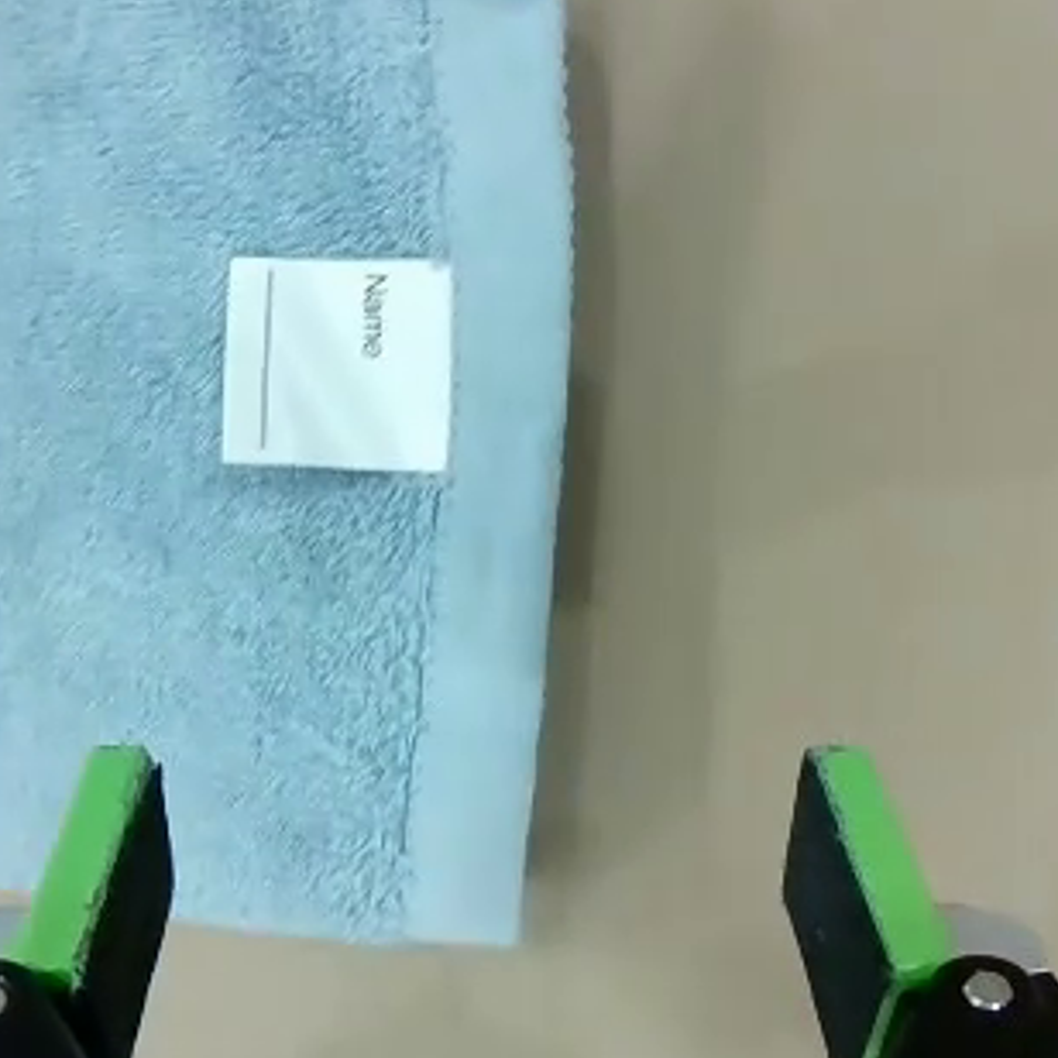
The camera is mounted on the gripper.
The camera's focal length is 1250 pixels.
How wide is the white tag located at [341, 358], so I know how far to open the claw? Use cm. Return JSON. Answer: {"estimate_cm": 3.5}
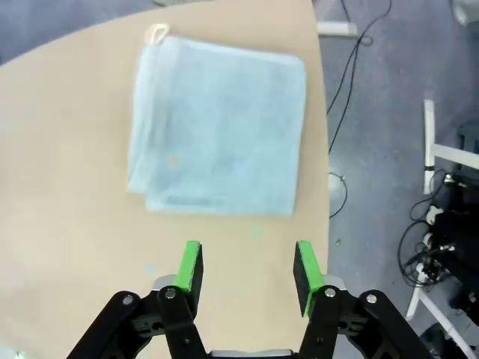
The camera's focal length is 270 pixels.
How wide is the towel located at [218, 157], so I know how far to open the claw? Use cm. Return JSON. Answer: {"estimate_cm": 17.7}
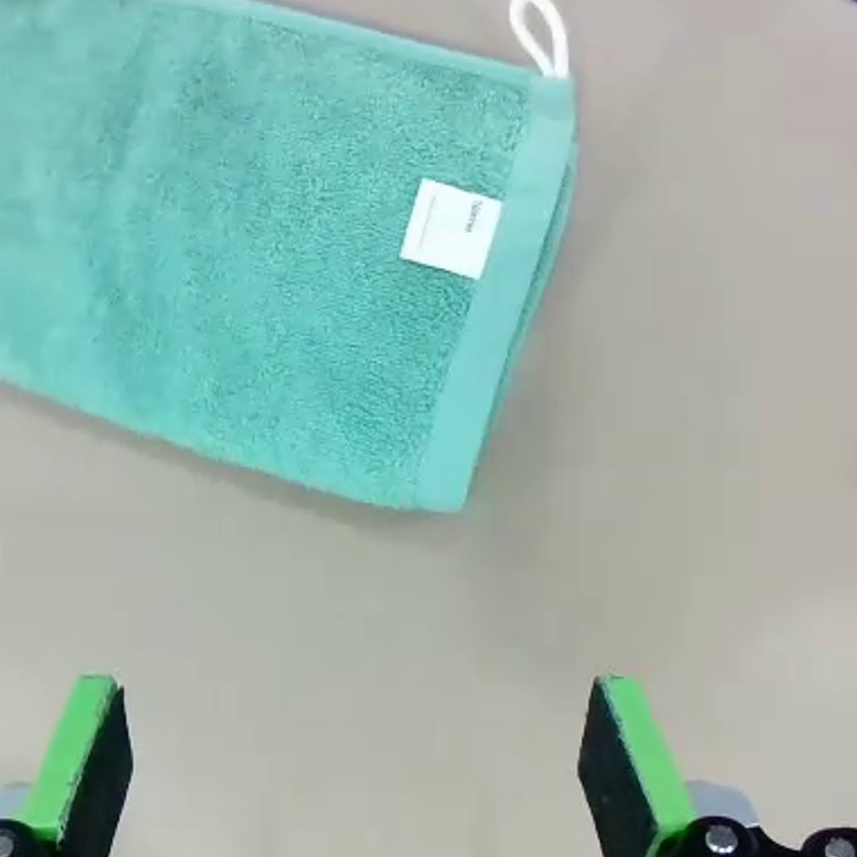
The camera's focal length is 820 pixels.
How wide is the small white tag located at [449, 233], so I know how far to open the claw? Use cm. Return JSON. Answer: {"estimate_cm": 3.2}
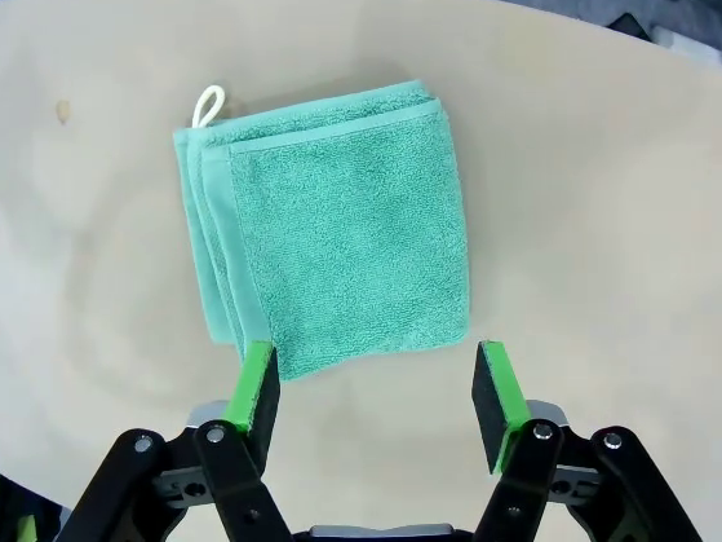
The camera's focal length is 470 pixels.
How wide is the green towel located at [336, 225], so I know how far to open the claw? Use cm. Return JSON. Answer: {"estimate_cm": 18.3}
